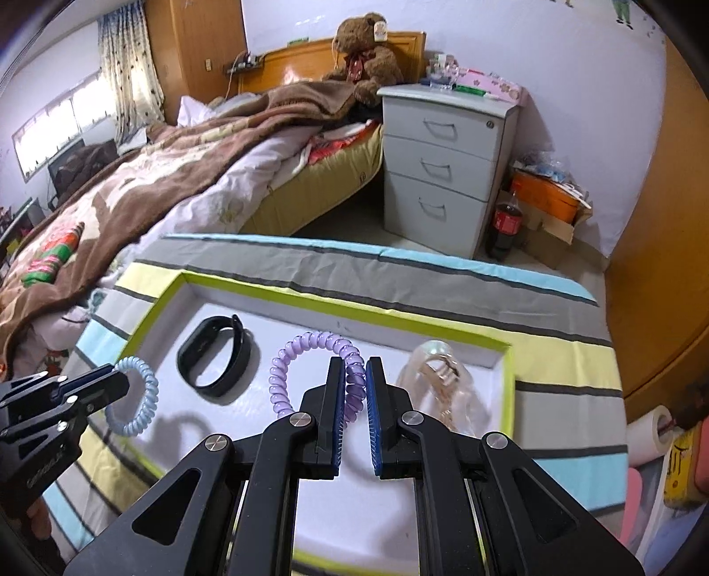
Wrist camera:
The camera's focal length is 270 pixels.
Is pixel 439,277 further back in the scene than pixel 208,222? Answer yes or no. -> no
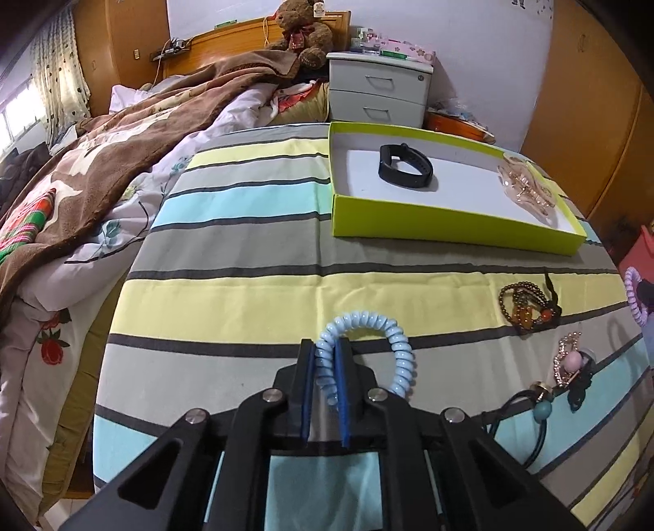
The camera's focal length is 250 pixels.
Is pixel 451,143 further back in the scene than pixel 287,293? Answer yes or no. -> yes
